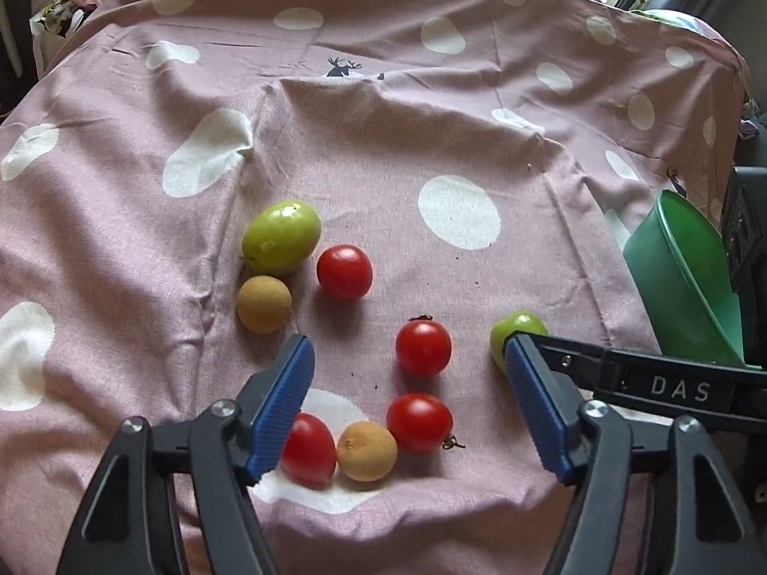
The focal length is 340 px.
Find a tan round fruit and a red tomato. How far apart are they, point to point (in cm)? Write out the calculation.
Tan round fruit: pixel (367, 450), depth ≈ 11.9 cm
Red tomato: pixel (424, 349), depth ≈ 15.6 cm
Offset across the image ≈ 4.1 cm
Depth offset = 15.6 - 11.9 = 3.7 cm
Straight-line distance = √(offset across the image² + depth offset²) = √(4.1² + 3.7²) = 5.5 cm
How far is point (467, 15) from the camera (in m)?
0.414
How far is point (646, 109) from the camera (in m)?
0.493
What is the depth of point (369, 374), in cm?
16.2
